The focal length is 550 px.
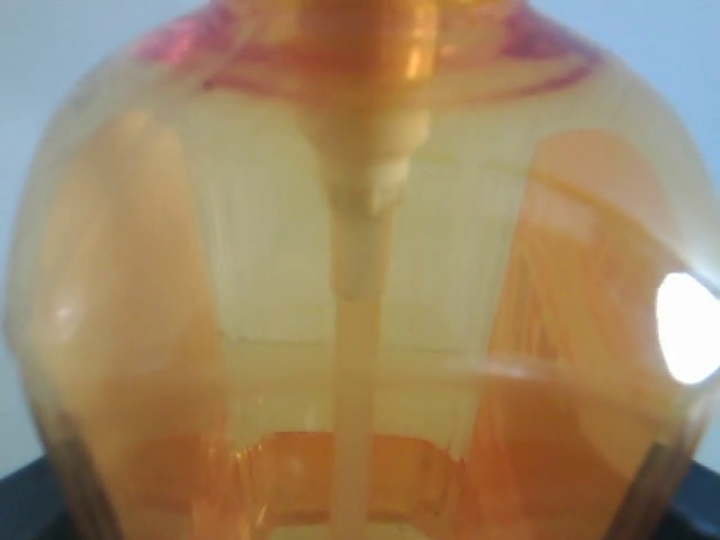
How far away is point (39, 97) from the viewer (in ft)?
1.192

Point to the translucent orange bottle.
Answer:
(360, 339)

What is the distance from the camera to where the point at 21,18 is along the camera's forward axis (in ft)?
1.095
